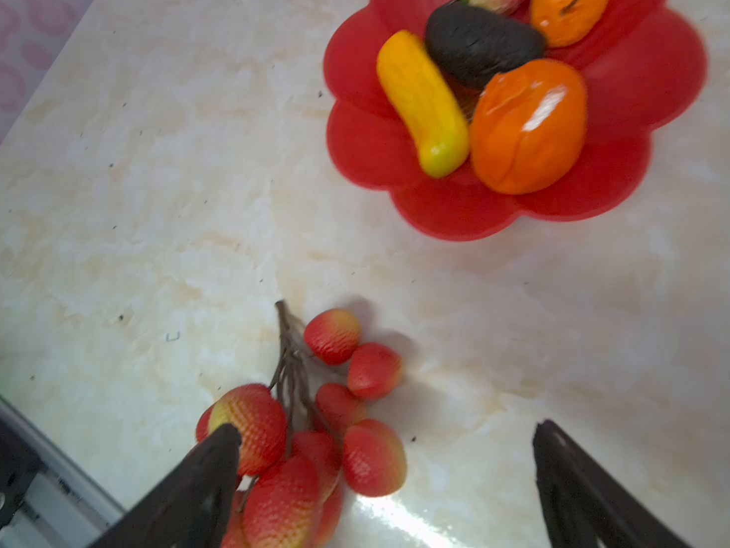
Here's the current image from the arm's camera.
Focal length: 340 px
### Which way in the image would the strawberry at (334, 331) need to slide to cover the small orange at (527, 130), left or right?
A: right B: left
A

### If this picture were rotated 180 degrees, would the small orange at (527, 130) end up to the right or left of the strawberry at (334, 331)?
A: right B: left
B

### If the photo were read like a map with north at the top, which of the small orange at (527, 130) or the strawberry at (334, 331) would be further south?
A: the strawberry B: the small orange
A

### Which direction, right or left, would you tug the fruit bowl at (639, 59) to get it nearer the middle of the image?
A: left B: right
A

